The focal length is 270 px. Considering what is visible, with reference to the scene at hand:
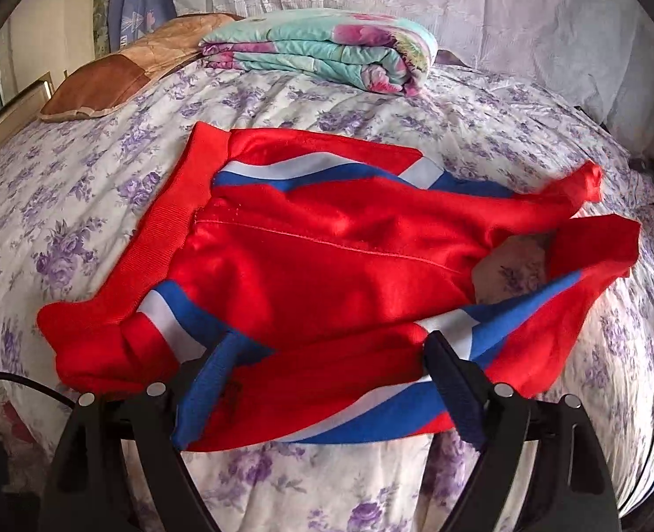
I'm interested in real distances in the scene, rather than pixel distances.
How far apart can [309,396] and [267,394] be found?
0.018m

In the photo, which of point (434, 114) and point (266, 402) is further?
point (434, 114)

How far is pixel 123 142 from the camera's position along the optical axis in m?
0.212

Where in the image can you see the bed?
[89, 204]

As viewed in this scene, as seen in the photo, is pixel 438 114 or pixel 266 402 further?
pixel 438 114

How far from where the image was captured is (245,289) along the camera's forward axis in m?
0.137

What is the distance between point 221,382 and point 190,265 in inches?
2.97

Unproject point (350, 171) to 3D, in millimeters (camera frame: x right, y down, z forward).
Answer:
(17, -67, 184)

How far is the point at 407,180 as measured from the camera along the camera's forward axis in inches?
8.50

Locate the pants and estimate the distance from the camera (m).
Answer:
[323,256], 0.147 m

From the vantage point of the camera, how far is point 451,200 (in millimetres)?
178

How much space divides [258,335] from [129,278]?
0.085 meters

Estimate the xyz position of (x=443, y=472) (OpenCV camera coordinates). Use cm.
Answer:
(6.0, 10.6, 10.0)

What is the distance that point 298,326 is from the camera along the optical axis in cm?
13.1

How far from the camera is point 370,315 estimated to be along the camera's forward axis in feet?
0.431

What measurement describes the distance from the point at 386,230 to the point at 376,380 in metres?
0.093

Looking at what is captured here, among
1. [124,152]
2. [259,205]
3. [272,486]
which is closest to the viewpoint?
[272,486]

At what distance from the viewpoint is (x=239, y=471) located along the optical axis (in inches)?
3.57

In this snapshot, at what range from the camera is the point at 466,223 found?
0.178m
